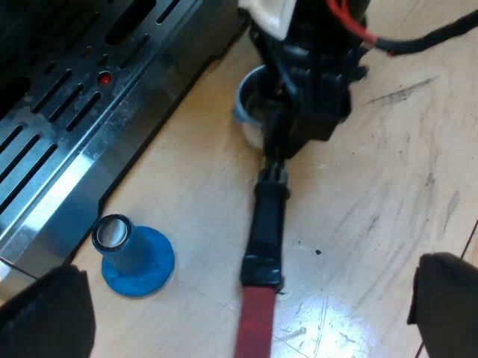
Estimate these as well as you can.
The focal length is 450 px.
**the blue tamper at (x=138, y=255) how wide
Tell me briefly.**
The estimated width of the blue tamper at (x=138, y=255) is 1.9 in.

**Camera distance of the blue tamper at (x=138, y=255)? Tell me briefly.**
Seen from the camera, the blue tamper at (x=138, y=255) lies at a depth of 11.4 in.

